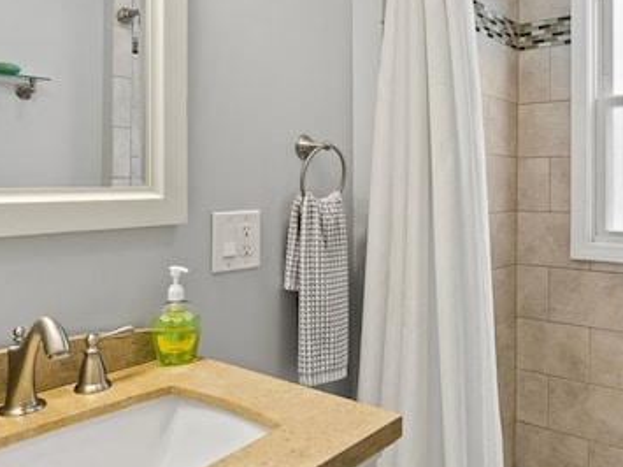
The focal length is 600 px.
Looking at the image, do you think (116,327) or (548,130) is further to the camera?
(548,130)

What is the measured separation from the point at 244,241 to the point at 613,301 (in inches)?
60.2

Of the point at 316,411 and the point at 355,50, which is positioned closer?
the point at 316,411

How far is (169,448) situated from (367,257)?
69 centimetres

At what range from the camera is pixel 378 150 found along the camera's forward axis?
1.55 metres

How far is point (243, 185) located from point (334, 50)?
0.49 m

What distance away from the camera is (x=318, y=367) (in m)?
1.48

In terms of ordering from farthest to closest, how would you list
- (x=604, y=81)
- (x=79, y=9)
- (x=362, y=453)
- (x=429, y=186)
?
(x=604, y=81), (x=429, y=186), (x=79, y=9), (x=362, y=453)

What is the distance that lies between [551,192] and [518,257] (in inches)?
12.2

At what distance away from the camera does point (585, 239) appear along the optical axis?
7.29 feet

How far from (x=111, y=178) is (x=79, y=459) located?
0.48 m

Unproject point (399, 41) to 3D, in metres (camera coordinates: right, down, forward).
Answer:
(0.23, -0.50, 1.52)

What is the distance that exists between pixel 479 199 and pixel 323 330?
51cm

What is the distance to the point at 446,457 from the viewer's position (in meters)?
1.44

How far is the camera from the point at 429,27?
147 cm

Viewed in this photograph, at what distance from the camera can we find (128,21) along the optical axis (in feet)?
3.86

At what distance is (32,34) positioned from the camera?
1063 mm

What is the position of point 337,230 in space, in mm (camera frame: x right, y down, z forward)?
(69, -8, 1500)

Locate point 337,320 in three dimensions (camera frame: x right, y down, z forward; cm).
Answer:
(7, 21, 150)

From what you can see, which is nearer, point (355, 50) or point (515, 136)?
point (355, 50)

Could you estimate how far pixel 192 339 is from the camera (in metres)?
1.21

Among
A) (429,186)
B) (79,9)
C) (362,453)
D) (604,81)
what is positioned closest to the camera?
(362,453)

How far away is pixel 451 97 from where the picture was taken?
1.46 m
